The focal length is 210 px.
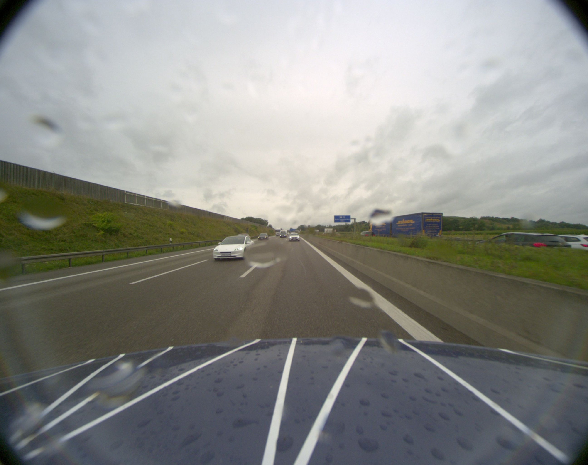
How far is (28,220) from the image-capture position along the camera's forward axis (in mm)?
15228

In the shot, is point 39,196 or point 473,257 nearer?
point 473,257

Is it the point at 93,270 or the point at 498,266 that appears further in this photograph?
the point at 93,270

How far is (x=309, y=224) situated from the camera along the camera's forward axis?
67430 mm

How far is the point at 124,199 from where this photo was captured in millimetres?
30410

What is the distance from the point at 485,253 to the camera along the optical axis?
17.3ft

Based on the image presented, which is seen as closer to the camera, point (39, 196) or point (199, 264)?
point (199, 264)

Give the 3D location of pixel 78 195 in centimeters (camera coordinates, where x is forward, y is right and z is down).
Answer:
(2403, -2518, -462)

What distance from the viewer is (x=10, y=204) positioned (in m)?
14.9

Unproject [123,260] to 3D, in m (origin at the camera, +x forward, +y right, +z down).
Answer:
(14.64, -12.13, 1.85)

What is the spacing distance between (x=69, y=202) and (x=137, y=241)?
696cm

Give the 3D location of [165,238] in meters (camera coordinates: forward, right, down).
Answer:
(27.47, -17.30, 0.45)

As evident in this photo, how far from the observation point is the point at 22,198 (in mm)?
16924

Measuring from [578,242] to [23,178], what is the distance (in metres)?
39.5

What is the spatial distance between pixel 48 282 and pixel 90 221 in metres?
15.7

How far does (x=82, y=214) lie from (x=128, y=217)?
18.2 feet

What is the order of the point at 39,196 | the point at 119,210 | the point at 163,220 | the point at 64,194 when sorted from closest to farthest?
the point at 39,196
the point at 64,194
the point at 119,210
the point at 163,220

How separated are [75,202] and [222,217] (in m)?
50.0

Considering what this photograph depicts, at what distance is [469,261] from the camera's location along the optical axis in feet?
16.0

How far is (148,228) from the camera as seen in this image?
27.0 m

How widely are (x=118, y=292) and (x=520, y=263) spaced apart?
10121mm

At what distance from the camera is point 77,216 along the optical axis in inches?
742

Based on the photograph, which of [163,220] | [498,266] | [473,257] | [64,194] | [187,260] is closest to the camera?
[498,266]
